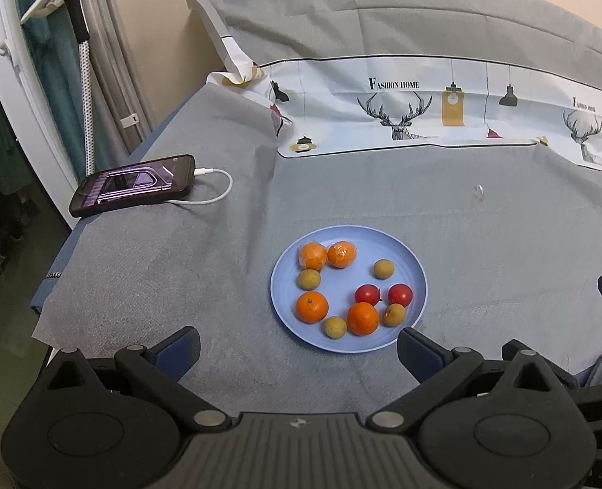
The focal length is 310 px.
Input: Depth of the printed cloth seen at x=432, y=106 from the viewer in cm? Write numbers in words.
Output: Sixty-five centimetres
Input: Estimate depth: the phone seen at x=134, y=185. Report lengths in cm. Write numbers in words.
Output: Thirty-one centimetres
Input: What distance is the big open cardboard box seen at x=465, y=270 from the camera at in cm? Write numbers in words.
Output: Not found
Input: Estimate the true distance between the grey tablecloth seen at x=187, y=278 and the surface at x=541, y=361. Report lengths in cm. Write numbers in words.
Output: Twenty-nine centimetres
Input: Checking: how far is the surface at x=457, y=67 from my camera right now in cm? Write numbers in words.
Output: Fifty-seven centimetres
